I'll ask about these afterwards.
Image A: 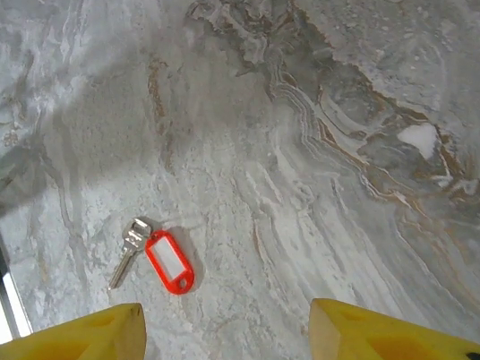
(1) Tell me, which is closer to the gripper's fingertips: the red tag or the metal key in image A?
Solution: the red tag
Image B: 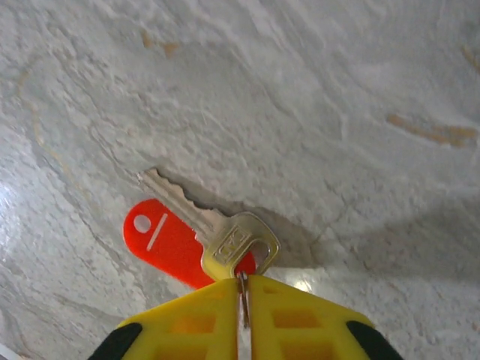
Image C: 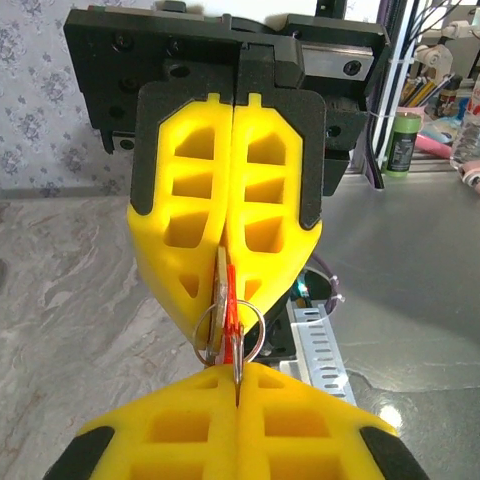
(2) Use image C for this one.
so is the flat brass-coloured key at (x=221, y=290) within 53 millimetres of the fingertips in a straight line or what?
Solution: yes
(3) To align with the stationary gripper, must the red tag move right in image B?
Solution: yes
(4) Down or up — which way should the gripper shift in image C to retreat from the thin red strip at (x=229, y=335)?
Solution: down
